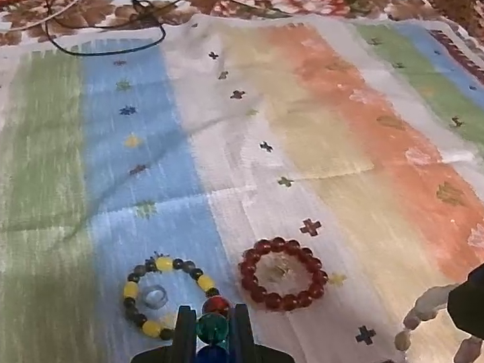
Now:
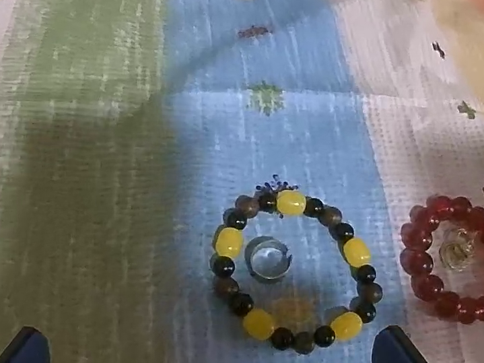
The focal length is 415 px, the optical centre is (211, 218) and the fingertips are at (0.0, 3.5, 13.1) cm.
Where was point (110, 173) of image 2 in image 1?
[63, 266]
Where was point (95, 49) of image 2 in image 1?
[46, 198]
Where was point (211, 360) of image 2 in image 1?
[126, 351]
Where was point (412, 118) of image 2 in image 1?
[243, 199]
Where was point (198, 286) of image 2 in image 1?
[117, 316]
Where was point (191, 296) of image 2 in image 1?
[113, 321]
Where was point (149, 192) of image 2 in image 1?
[85, 273]
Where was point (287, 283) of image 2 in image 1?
[167, 307]
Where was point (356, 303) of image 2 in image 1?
[209, 310]
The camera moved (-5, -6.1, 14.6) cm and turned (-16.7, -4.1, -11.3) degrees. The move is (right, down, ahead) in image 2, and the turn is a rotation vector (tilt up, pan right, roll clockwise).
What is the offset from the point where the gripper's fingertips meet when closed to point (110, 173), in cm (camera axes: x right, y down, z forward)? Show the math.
Match in image 1: (63, 266)
Lens distortion: small
Corrected for the turn = (63, 266) rotated by (16.7, 4.1, 11.3) degrees = (99, 118)
Disparity in y = 118 − 173 = -55 px
Pixels from centre = 118 − 218 = -100 px
Depth = (focal length × move down − pixels from centre × move ahead) / disparity = (415 × (-6.1) − (-100) × 14.6) / (-55) = (-2531.5 − (-1460)) / (-55) = -1071.5 / (-55) = 19.5 cm
Right of the camera ≈ -4.9 cm
Down from the camera ≈ -2.2 cm
From the fingertips = (right, down, depth) − fingertips = (-4.9, -2.2, 19.5) − (0.0, 3.5, 13.1) = (-4.9, -5.7, 6.4) cm
Would closing now pinch that exact spot? no
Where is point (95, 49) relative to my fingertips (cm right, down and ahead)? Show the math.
Match in image 1: (46, 198)
Lens distortion: too large to triangulate
Depth by eye ≈ 23.2 cm
Right of the camera ≈ -7.1 cm
Down from the camera ≈ -10.3 cm
From the fingertips = (right, down, depth) − fingertips = (-7.1, -10.3, 23.2) − (0.0, 3.5, 13.1) = (-7.1, -13.8, 10.1) cm
Would closing now pinch that exact spot? no
